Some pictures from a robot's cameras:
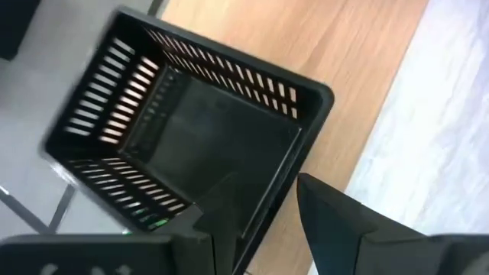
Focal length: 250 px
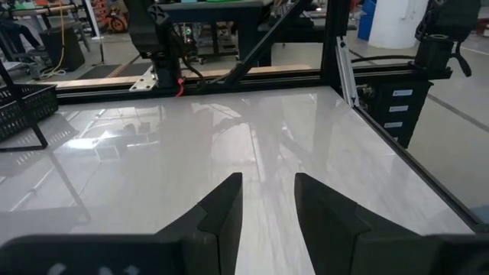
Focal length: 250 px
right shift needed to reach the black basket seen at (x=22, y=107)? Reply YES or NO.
NO
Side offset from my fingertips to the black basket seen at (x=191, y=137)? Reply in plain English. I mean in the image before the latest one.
90 mm left to line up with the black basket seen at (x=191, y=137).
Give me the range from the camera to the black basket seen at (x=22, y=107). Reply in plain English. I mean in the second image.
Roughly 365 mm.
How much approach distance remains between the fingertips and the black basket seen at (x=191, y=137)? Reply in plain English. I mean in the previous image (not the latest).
Estimated 235 mm.
